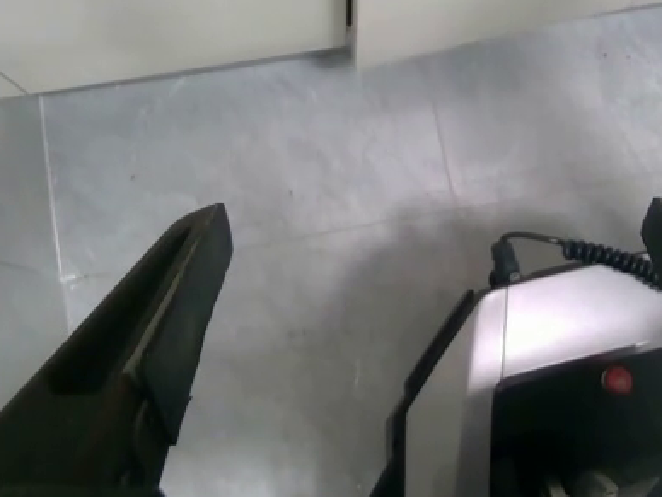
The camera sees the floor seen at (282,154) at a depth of 85.2 cm.
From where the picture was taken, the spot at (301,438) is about 78.6 cm away.
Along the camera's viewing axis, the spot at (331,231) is 83.0 cm out.
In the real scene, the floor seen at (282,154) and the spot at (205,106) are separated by 13.7 cm, point to point.
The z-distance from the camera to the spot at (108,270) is 83.4 cm.
